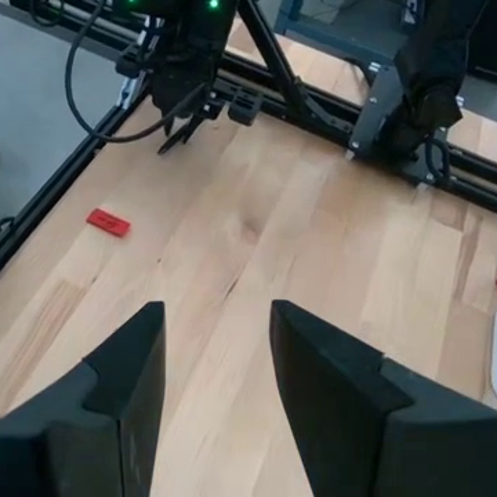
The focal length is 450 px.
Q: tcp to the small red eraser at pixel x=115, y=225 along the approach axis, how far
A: 41 centimeters.
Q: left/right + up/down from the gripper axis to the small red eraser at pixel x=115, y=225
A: Left 9 centimeters, down 11 centimeters.
